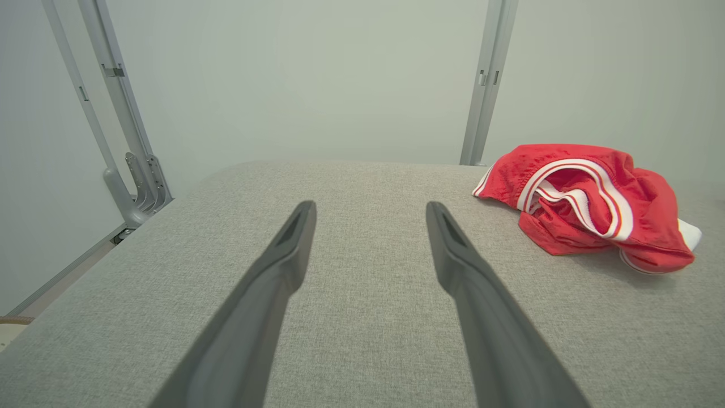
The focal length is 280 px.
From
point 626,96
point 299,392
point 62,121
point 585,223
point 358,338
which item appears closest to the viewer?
point 299,392

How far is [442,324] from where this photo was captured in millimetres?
222

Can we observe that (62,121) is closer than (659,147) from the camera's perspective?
Yes

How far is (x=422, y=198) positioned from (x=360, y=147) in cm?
47.6

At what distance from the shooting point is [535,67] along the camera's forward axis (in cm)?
69.8

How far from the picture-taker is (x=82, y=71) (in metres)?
0.659

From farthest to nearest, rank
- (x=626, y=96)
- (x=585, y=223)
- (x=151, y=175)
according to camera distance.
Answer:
(x=151, y=175) → (x=626, y=96) → (x=585, y=223)

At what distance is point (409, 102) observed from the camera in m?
0.754

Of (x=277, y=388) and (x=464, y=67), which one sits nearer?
(x=277, y=388)

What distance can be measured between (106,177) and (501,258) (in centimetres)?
96.8

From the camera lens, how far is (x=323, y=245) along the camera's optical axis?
29.8 centimetres

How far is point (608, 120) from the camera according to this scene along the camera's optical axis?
0.744 meters

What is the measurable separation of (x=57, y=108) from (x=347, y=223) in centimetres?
77.3

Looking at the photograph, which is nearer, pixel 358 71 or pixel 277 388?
pixel 277 388

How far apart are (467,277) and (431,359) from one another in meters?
0.161

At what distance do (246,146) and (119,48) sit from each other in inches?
16.38

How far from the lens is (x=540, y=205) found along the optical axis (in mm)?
322

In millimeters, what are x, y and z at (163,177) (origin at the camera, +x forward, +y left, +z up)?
(913, 662, 60)

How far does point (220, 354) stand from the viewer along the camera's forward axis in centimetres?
5.5

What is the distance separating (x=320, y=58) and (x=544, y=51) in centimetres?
56.6

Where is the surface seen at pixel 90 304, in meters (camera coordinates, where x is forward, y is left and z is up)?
(0.242, 0.249, -0.100)

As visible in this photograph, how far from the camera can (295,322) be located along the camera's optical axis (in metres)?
0.225

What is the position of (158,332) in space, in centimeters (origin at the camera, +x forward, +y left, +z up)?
(21.8, 16.5, -11.1)
